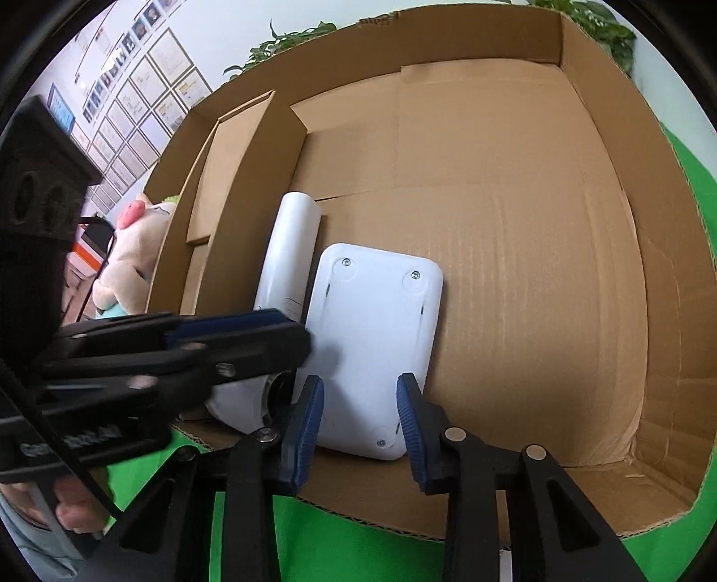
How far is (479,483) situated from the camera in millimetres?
55

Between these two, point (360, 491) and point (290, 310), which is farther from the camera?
point (290, 310)

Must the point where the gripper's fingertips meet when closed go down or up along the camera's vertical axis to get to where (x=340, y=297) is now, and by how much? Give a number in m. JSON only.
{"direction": "up", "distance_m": 0.042}

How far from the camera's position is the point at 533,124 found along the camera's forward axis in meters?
0.14

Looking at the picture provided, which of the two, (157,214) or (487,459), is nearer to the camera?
(487,459)

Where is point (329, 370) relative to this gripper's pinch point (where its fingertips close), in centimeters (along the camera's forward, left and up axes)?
(0.4, 1.5, 0.6)

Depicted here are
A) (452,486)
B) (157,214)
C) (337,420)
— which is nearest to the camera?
(452,486)

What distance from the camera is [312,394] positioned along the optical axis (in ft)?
0.33

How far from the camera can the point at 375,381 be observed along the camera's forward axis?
0.13m

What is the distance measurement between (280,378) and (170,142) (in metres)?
0.34

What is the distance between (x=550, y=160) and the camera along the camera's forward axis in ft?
0.42

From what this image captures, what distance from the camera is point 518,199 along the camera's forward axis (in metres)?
0.14

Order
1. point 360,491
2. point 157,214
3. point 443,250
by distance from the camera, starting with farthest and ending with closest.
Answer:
point 157,214 > point 443,250 > point 360,491

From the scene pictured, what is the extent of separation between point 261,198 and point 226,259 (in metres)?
0.06

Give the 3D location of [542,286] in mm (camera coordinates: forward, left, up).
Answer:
(123, -98, 11)

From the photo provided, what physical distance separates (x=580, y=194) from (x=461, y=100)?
11.9 centimetres

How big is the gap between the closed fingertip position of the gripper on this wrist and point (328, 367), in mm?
18

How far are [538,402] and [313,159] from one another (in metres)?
0.24

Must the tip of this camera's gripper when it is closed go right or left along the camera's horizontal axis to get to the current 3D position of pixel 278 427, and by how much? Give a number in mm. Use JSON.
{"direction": "left", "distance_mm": 27}

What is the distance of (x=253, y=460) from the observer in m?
0.06

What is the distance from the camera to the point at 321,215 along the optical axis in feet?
0.63

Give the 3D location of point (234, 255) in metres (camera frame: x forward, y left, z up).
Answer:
(0.168, 0.083, 0.035)

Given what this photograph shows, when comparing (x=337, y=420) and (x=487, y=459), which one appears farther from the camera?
(x=337, y=420)

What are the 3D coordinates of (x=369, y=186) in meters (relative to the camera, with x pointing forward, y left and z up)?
(0.181, -0.008, 0.085)

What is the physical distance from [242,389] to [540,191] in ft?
0.67

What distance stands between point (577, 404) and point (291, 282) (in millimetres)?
178

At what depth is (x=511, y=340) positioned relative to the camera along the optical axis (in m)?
0.12
